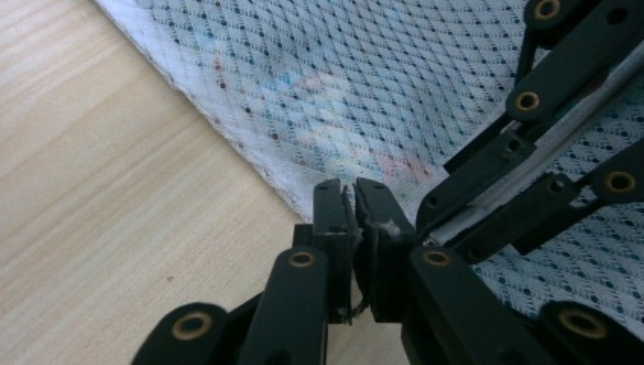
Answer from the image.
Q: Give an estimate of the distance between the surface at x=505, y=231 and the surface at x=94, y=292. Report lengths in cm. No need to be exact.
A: 12 cm
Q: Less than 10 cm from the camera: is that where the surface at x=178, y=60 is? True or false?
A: false
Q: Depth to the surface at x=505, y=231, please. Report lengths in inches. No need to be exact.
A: 4 in
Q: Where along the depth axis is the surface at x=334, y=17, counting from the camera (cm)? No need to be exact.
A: 15 cm
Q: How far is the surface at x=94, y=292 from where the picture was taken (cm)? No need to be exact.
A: 10 cm
